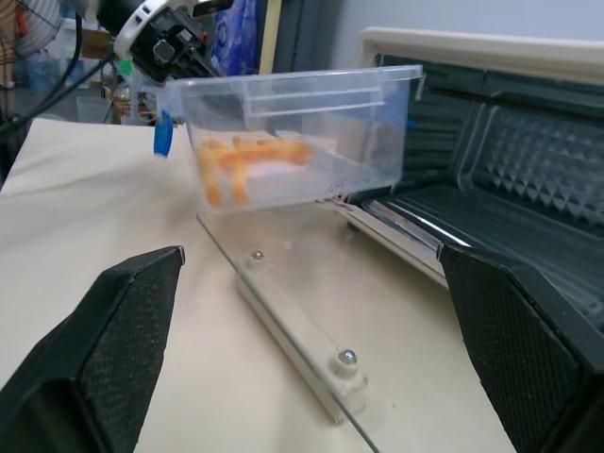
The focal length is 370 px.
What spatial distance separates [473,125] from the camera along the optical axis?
44.7 cm

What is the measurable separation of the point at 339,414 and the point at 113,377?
0.153 meters

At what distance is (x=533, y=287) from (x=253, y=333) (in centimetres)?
19.1

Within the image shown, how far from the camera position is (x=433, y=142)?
423 mm

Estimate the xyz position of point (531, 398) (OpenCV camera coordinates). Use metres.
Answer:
(0.041, 0.030, 0.065)

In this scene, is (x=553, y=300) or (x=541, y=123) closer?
(x=553, y=300)

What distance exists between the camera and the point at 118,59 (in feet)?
1.076

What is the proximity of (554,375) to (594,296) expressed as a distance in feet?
0.870

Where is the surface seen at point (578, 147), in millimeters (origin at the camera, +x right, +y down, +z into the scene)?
(284, -79, 370)

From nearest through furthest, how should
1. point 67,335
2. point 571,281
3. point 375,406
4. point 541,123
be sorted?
point 67,335
point 375,406
point 571,281
point 541,123

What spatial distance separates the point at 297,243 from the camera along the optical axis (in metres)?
0.347

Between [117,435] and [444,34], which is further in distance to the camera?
[444,34]

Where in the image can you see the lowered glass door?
(282, 283)

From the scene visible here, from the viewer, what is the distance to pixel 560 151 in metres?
0.385

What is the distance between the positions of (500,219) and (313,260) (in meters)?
0.204

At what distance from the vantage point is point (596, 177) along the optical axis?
0.359m

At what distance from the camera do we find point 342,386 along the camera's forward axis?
0.654 ft

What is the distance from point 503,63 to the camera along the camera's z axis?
23.9 cm
